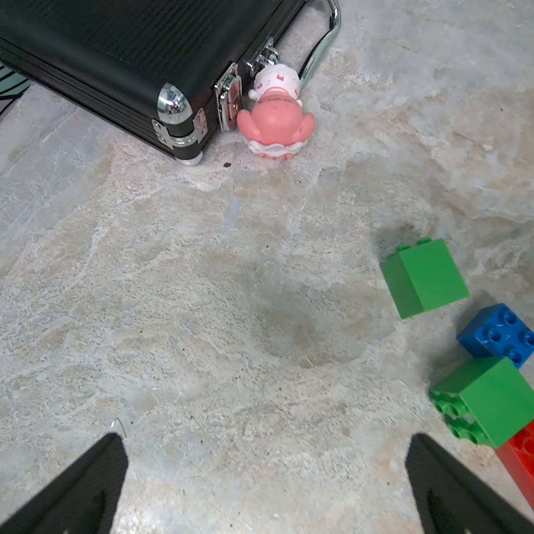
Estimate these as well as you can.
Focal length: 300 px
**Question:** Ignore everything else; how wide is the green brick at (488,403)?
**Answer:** The green brick at (488,403) is roughly 5.1 centimetres across.

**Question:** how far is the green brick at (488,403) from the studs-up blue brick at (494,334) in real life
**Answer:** The real-world distance between the studs-up blue brick at (494,334) and the green brick at (488,403) is approximately 4.3 centimetres.

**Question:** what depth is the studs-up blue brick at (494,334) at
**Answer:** In this image, the depth of the studs-up blue brick at (494,334) is roughly 19.2 centimetres.

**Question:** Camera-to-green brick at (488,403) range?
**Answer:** Measured from the camera, the green brick at (488,403) is 17.1 centimetres away.

